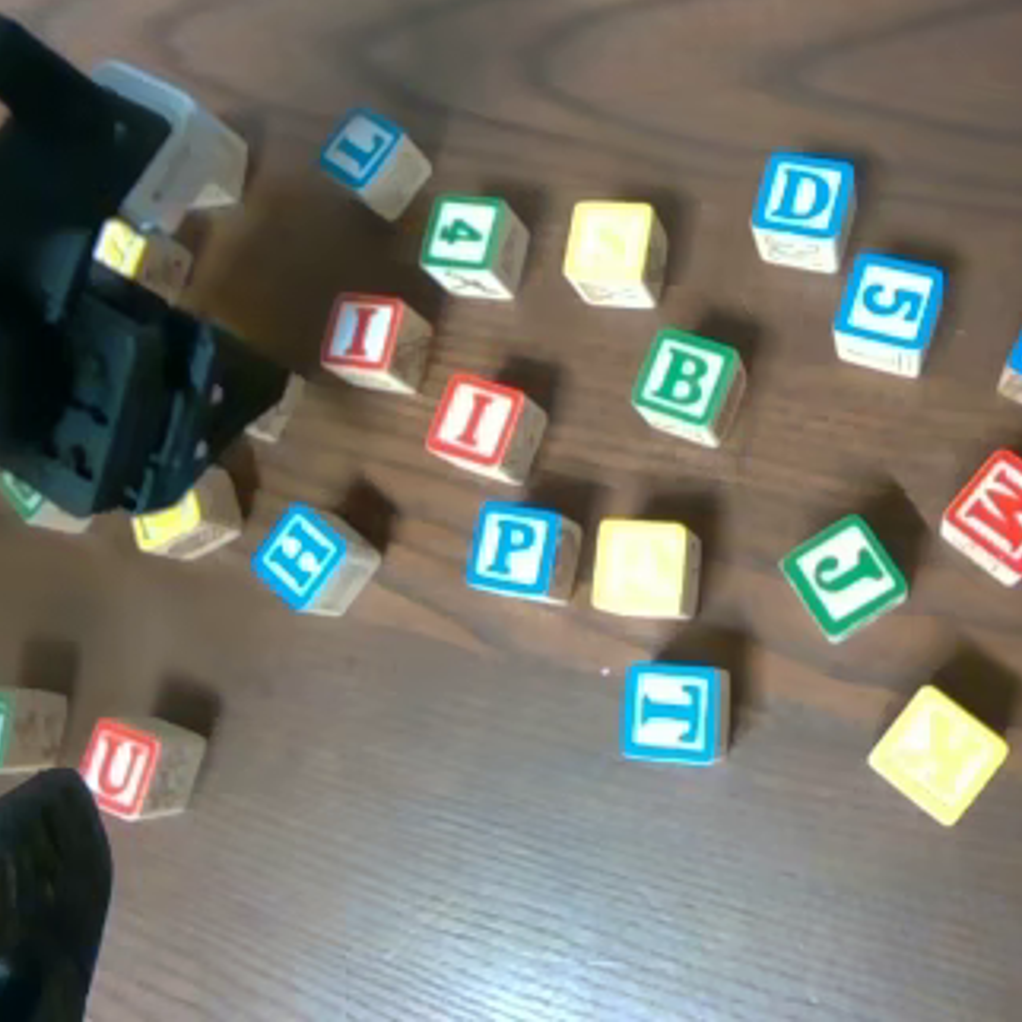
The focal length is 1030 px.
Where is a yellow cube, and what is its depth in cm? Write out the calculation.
Position in the image: (941, 753)
Edges: (908, 794), (970, 714)
Span in pixels = √((970 − 908)² + (794 − 714)²) = 101 px
True span ≈ 3.0 cm
Distance = focal length × true span ÷ span in pixels = 1030 × 3.0 ÷ 101 = 30.6 cm
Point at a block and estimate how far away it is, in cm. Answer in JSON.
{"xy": [1014, 512], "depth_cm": 31.6}
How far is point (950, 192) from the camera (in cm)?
37.7
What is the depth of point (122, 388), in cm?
30.2
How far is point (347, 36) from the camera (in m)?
0.473
